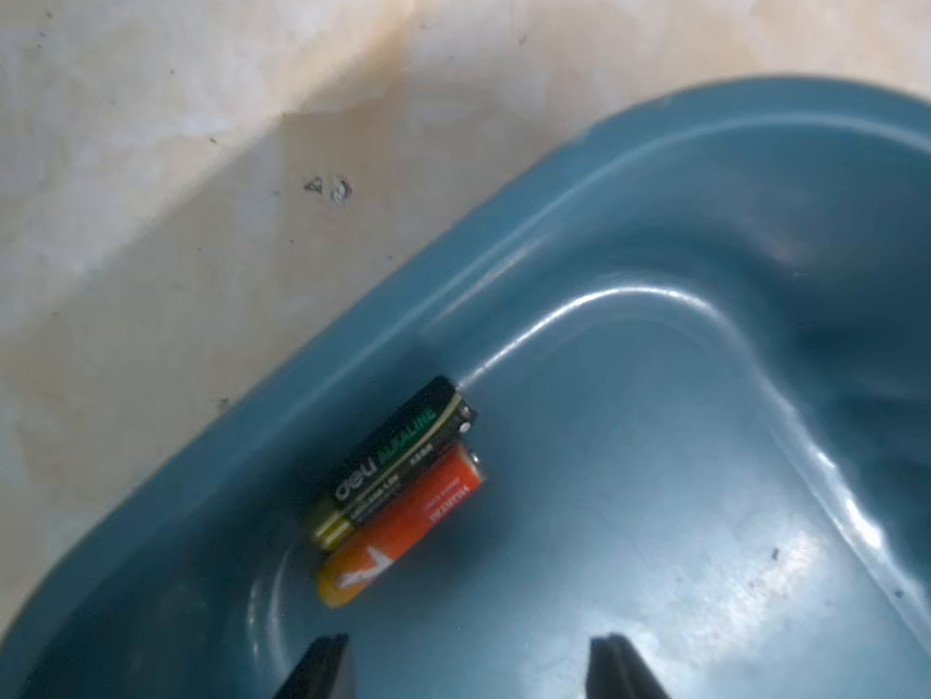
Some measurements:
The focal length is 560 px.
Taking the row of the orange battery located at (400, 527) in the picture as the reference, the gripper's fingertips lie below it.
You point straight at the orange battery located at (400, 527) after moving 1.8 cm left and 0.2 cm up.
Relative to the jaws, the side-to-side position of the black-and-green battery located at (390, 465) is 2.0 cm left.
